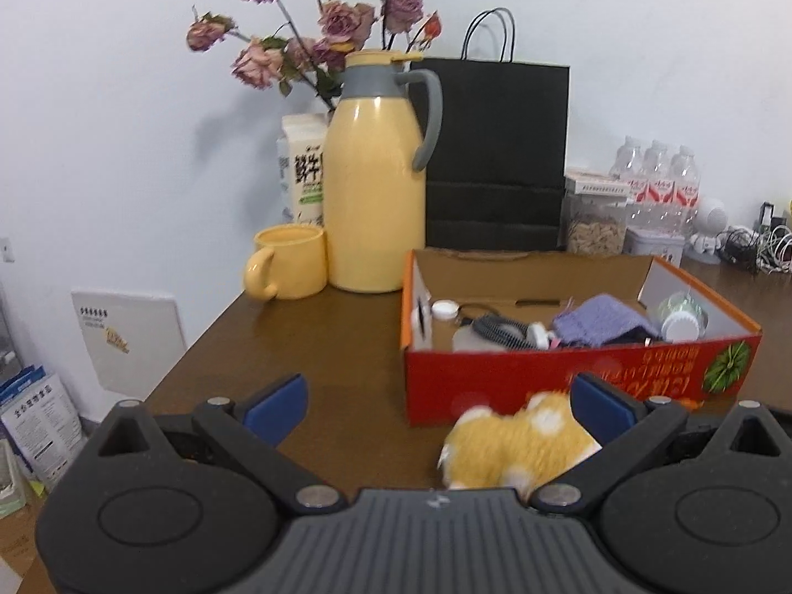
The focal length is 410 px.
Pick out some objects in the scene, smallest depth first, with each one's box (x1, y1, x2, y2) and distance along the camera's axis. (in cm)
yellow plush toy: [439, 392, 601, 499]; 21.2 cm
red cardboard box: [401, 249, 762, 425]; 28.3 cm
purple cloth: [553, 294, 659, 347]; 39.0 cm
pink dried flower: [318, 0, 375, 50]; 45.5 cm
pink dried flower: [233, 39, 283, 89]; 45.9 cm
pink dried flower: [186, 9, 235, 51]; 47.7 cm
yellow thermos jug: [323, 50, 442, 293]; 48.2 cm
pink dried flower: [313, 38, 347, 71]; 49.3 cm
yellow mug: [244, 224, 327, 301]; 49.4 cm
pink dried flower: [285, 36, 316, 74]; 55.0 cm
black paper bag: [412, 10, 569, 251]; 63.2 cm
clear food jar: [563, 192, 627, 255]; 64.1 cm
clear plastic bottle: [670, 146, 700, 232]; 69.7 cm
clear plastic bottle: [642, 140, 676, 230]; 70.0 cm
clear plastic bottle: [609, 136, 648, 226]; 71.0 cm

